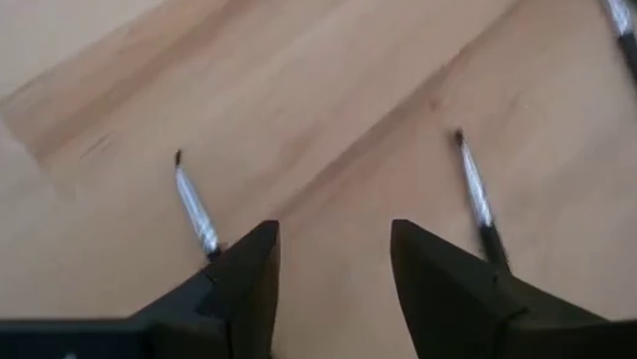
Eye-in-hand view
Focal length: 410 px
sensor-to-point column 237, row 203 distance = 0.149 m
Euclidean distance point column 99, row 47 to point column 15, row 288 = 0.092 m
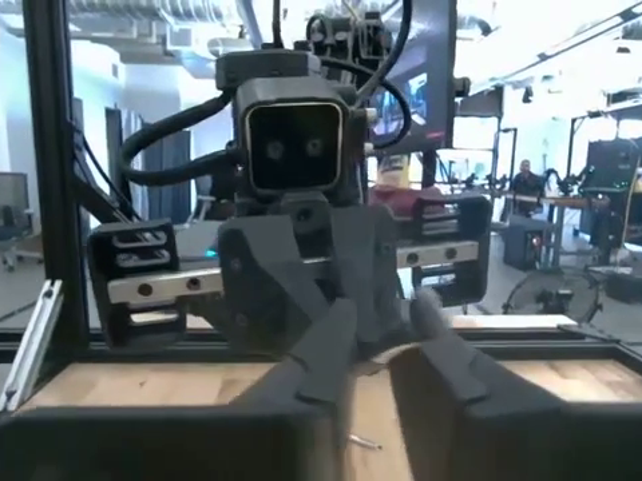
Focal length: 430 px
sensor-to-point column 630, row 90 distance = 4.290 m
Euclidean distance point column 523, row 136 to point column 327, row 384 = 5.128 m
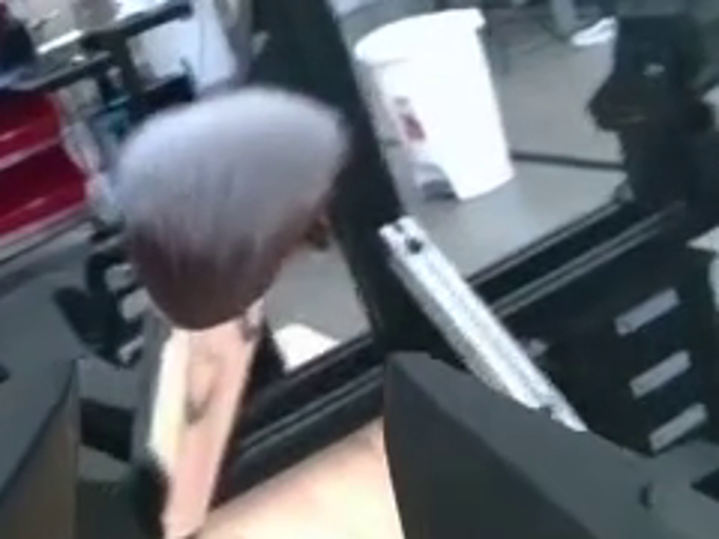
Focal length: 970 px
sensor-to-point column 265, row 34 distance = 0.528 m
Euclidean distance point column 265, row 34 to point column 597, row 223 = 0.298 m
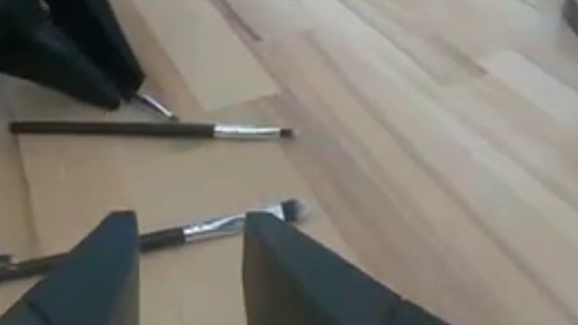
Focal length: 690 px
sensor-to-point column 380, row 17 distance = 0.407 m
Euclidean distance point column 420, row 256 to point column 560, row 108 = 0.116 m
